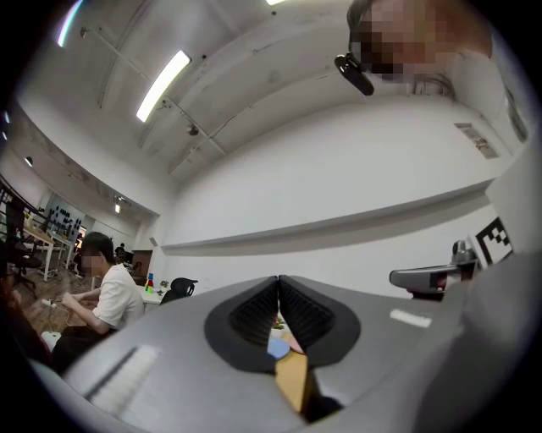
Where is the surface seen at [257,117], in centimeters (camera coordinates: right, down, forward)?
(-22.0, -140.9, 155.0)

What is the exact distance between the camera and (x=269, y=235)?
1.064 m

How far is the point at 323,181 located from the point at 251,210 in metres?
0.650

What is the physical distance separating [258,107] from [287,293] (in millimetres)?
2053

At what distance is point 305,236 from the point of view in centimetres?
95.7

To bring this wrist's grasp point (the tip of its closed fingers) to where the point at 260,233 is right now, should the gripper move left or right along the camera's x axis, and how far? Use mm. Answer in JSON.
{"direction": "left", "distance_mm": 112}

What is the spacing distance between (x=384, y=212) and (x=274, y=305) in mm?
932

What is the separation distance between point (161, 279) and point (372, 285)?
3089 mm

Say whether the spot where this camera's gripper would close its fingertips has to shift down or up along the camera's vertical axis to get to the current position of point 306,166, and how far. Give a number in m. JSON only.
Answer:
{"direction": "up", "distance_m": 0.487}

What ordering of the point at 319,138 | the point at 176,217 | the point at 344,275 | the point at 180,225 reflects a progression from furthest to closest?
1. the point at 176,217
2. the point at 180,225
3. the point at 319,138
4. the point at 344,275

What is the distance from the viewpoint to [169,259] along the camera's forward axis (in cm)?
190.6

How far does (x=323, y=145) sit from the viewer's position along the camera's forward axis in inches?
42.59

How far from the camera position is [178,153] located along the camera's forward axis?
86.20 inches

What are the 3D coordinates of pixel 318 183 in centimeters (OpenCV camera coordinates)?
(34.3, -23.7, 92.4)

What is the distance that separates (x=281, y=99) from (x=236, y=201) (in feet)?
4.863

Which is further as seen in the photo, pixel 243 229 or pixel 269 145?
pixel 269 145

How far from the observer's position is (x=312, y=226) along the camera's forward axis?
0.866 metres

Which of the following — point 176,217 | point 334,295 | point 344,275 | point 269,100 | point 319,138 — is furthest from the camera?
point 176,217

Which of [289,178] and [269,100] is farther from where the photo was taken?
[269,100]

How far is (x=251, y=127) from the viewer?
66.39 inches

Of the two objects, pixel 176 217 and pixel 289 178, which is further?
pixel 176 217

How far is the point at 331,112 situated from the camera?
128.5 cm

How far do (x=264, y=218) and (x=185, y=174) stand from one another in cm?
266.4

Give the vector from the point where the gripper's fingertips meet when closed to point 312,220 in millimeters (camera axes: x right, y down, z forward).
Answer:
(255, -17, 705)

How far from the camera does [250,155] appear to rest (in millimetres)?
1653

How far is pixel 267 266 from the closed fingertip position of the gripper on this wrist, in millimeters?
961

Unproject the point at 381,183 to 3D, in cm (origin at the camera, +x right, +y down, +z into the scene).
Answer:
(72.4, -21.3, 68.3)
